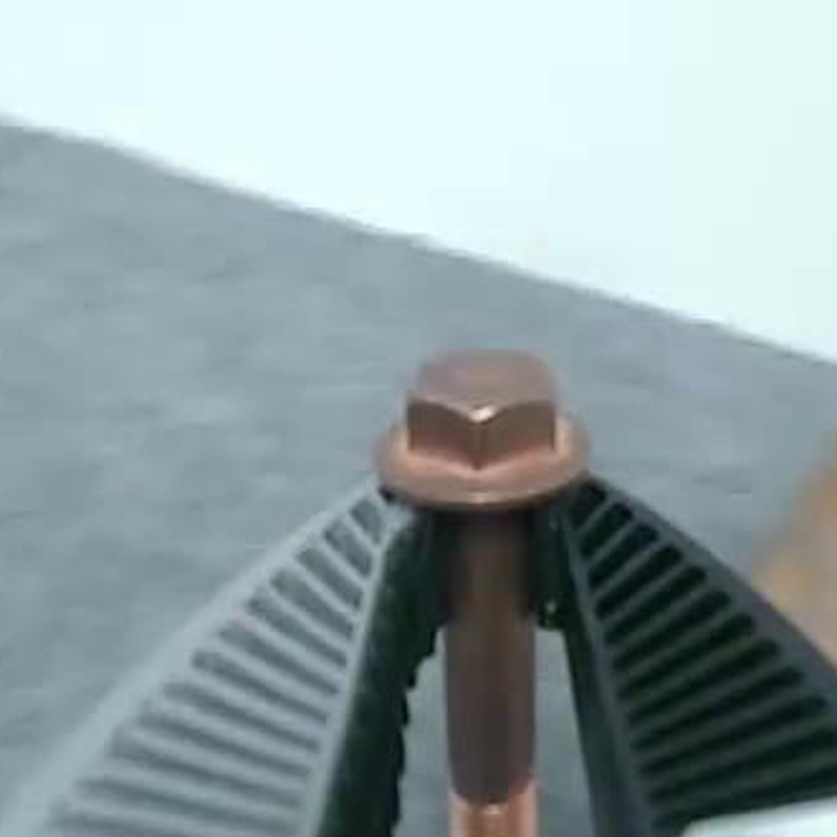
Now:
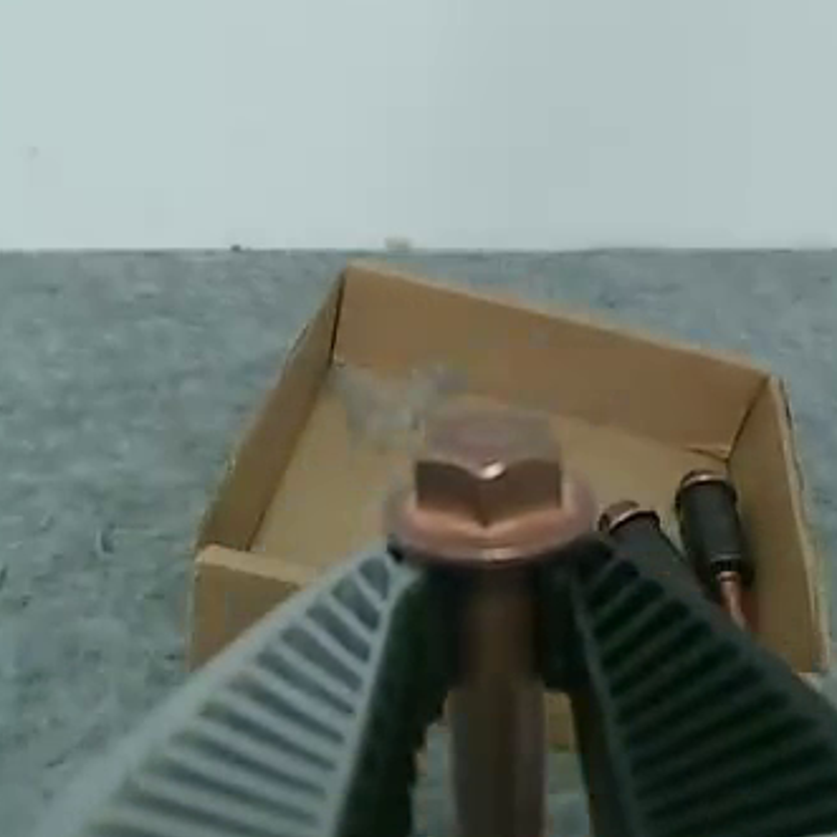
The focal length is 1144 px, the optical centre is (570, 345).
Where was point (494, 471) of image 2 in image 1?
moved
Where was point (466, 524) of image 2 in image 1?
moved
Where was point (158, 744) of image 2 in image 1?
on the gripper
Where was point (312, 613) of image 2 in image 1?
on the gripper
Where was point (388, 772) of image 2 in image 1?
on the gripper
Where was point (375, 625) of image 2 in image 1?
on the gripper
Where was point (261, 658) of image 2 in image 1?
on the gripper
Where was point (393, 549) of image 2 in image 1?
on the gripper
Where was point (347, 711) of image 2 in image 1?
on the gripper
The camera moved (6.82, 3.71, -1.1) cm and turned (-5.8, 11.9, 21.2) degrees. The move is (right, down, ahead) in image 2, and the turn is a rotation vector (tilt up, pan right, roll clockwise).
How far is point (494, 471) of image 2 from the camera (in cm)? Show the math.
Same point in image 1: it moved, so can't triangulate
Estimated depth ~ 11.4 cm
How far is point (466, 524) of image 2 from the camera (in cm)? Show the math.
Same point in image 1: it moved, so can't triangulate
Estimated depth ~ 11.6 cm
